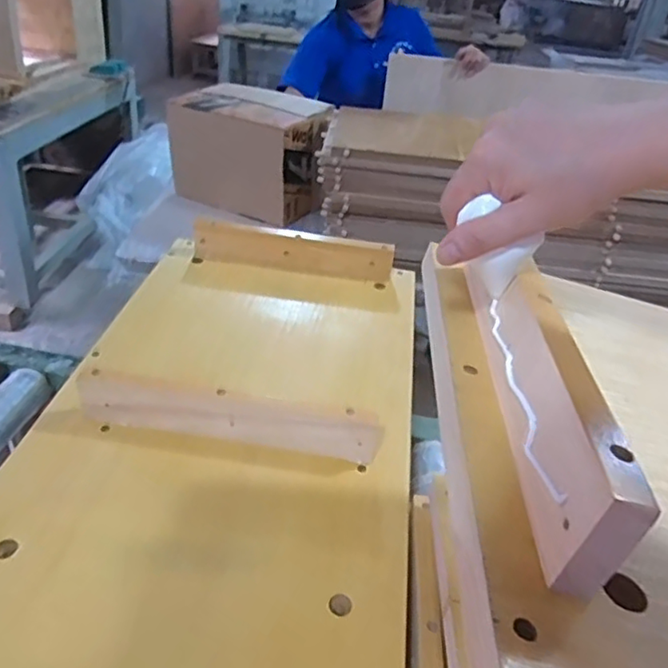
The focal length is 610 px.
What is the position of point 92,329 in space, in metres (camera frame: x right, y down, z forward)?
(-0.911, -0.017, 2.289)

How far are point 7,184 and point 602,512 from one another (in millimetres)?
2298

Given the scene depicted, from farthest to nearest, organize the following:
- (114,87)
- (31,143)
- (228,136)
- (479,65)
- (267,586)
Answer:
(114,87) > (31,143) > (479,65) > (228,136) > (267,586)

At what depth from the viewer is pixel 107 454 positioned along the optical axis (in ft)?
2.01

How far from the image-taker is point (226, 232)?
0.95m

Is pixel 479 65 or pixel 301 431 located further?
pixel 479 65

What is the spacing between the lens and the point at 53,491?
22.45 inches

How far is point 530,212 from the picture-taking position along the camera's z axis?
1.099 feet

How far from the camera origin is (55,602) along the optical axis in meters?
0.49

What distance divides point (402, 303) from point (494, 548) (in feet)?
2.08

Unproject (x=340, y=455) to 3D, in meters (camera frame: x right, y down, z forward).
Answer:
(0.007, 0.127, 0.633)

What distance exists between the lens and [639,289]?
4.209 feet

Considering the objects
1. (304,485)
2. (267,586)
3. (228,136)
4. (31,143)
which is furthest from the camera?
(31,143)

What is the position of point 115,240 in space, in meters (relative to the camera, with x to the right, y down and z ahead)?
(-0.982, -0.418, 2.727)

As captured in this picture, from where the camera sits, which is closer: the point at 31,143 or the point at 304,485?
the point at 304,485

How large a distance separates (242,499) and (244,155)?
40.87 inches

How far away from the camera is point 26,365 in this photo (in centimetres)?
91.2

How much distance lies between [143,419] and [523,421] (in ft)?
1.48

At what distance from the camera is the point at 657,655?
23.7cm

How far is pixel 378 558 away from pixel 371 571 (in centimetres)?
1.6

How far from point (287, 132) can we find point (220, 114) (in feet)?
0.53

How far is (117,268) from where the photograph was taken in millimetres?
1312

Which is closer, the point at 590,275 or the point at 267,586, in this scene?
the point at 267,586
